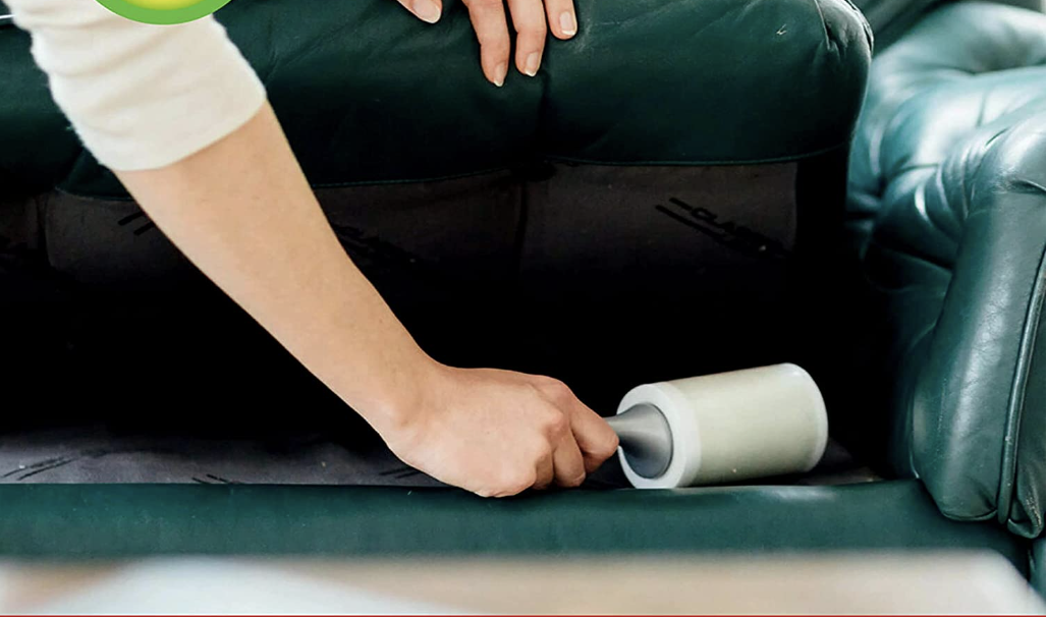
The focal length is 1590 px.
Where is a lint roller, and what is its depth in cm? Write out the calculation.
Pixel: (720, 428)
Opposite edges: (620, 440), (825, 414)
Apparent size = √((825 − 620)² + (440 − 414)²) = 207 px
Actual size ≈ 10.0 cm
Depth = focal length × actual size / apparent size = 1590 × 10.0 / 207 = 76.8 cm
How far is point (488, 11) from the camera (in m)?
0.73
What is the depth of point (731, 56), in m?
0.75
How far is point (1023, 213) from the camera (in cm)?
70.8
